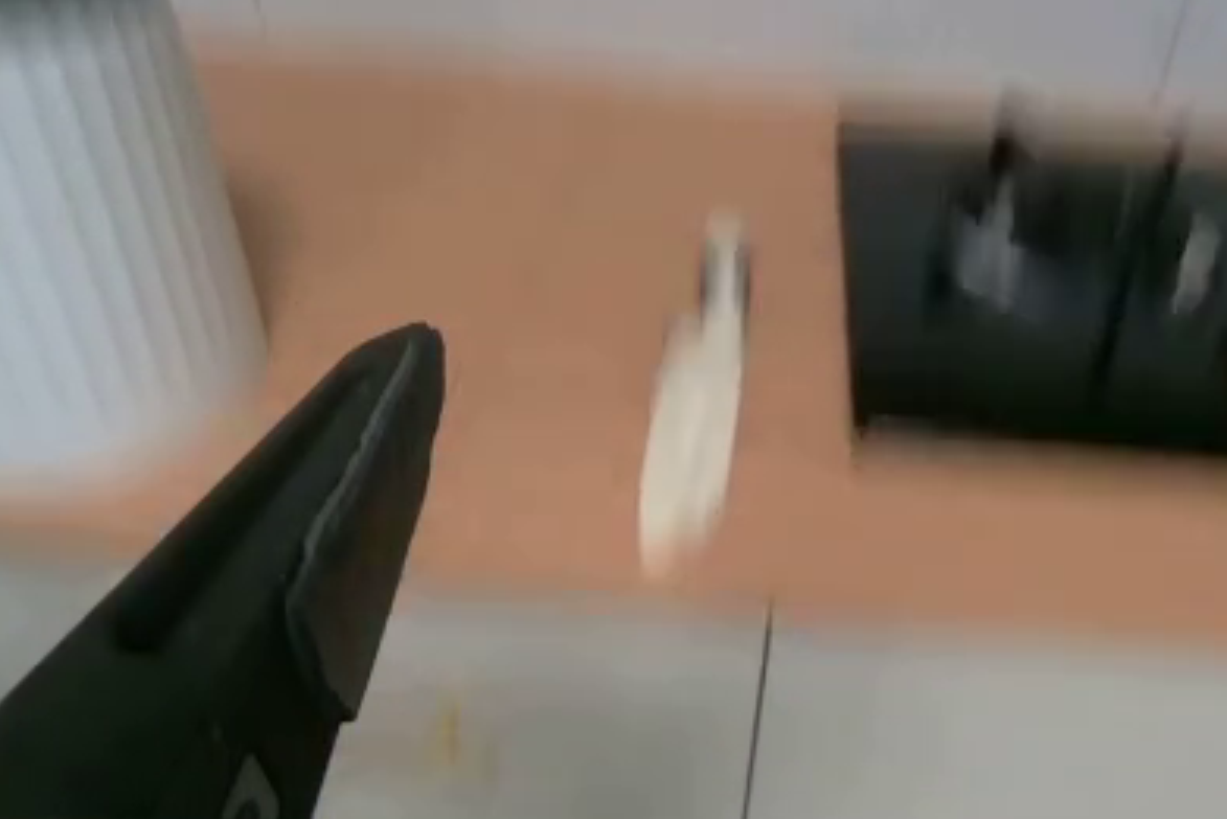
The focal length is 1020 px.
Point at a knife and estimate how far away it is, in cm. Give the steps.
Location: (695, 409)
Endpoints: (652, 390), (739, 403)
Span in the image = √((739 - 652)² + (403 - 390)²) = 88 px
Physical span ≈ 4.4 cm
Depth = focal length × physical span / span in the image = 1020 × 4.4 / 88 = 51.0 cm
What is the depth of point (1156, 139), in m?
0.88
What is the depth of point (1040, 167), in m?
0.73
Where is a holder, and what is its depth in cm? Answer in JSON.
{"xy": [14, 186], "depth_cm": 36.3}
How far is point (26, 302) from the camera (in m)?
0.39
